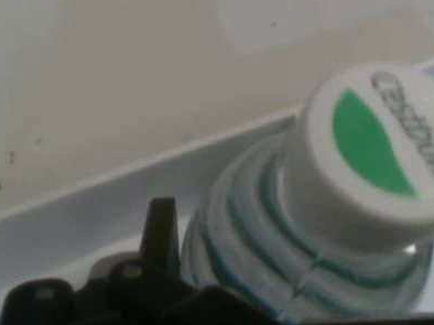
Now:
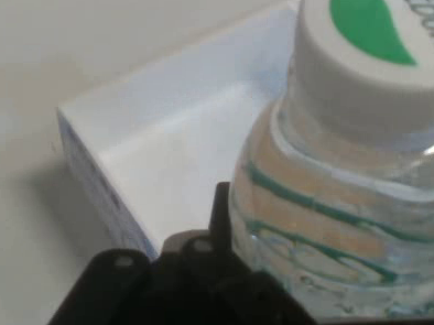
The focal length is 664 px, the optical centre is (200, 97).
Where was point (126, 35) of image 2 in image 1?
[19, 73]
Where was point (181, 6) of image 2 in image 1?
[136, 28]
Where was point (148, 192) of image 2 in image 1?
out of view
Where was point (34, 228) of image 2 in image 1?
out of view
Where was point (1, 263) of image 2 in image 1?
out of view
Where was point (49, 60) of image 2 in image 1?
out of view
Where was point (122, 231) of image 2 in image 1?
out of view
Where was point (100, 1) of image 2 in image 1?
out of view
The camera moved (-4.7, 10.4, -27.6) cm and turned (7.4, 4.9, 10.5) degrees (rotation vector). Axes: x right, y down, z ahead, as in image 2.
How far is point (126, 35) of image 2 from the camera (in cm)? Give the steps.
Same point in image 1: (19, 73)
Lens distortion: small
Corrected for the turn = (19, 73) rotated by (-7.4, -4.9, -10.5) degrees = (-38, 199)
Disparity in x = -38 - 126 = -164 px
Pixels from centre = -38 - 200 = -238 px
Depth = (focal length * move right - pixels from centre * move ahead) / disparity = (664 * (-4.7) - (-238) * (-27.6)) / (-164) = (-3120.8 - 6568.8) / (-164) = -9689.6 / (-164) = 59.1 cm
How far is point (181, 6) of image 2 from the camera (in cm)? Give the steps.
Same point in image 1: (136, 28)
Lens distortion: small
Corrected for the turn = (136, 28) rotated by (-7.4, -4.9, -10.5) degrees = (75, 131)
Disparity in y = 131 - 6 = 125 px
Pixels from centre = 131 - 97 = 34 px
Depth = (focal length * move down - pixels from centre * move ahead) / disparity = (664 * 10.4 - 34 * (-27.6)) / 125 = (6905.6 - (-938.4)) / 125 = 7844 / 125 = 62.8 cm
